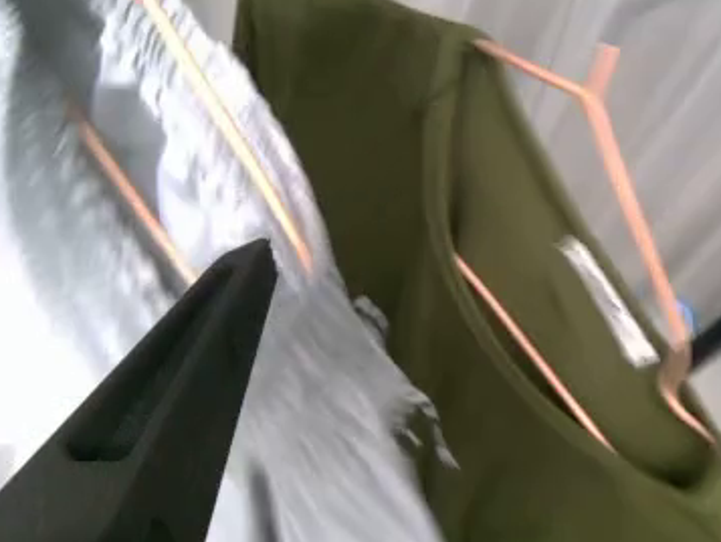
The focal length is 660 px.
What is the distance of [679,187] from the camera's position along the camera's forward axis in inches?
45.59

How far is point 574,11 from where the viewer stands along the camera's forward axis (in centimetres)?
88.1

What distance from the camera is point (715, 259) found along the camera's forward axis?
1320 millimetres

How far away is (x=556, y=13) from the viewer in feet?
2.91

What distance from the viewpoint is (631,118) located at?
1035mm

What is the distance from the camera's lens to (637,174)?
1.15 metres

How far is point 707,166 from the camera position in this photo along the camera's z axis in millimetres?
1102

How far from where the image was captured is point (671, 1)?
2.810 feet

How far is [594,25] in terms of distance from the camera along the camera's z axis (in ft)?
2.94
